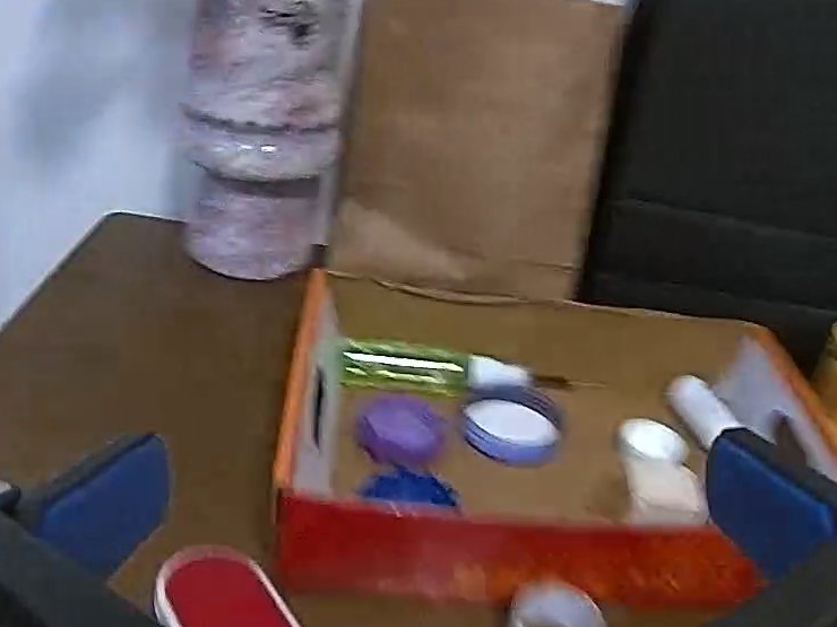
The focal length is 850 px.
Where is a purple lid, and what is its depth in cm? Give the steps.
Pixel: (398, 426)
Opposite edges: (355, 422), (444, 437)
Apparent size = √((444 - 355)² + (437 - 422)²) = 90 px
Physical size ≈ 5.5 cm
Depth = focal length × physical size / apparent size = 850 × 5.5 / 90 = 51.9 cm
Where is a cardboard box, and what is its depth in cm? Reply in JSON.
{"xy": [536, 523], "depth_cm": 37.6}
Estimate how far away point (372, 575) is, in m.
0.391
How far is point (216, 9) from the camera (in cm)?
58.8
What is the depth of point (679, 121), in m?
0.621
